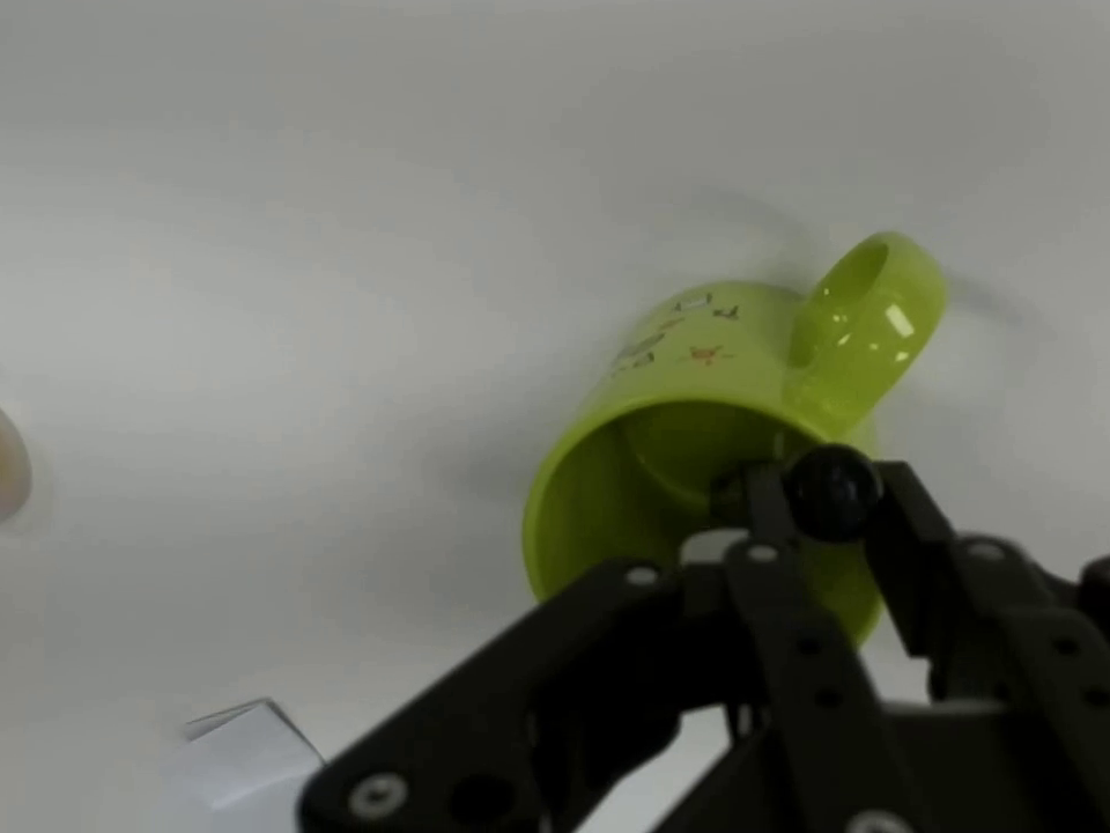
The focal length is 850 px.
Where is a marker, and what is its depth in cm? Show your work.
Location: (835, 492)
Edges: (811, 536), (851, 448)
Size in the image = √((851 - 811)² + (536 - 448)²) = 97 px
Real size ≈ 1.8 cm
Distance = focal length · real size / size in the image = 850 · 1.8 / 97 = 15.8 cm
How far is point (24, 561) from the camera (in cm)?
36.0
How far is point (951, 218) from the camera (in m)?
0.246
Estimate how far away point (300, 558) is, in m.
0.336
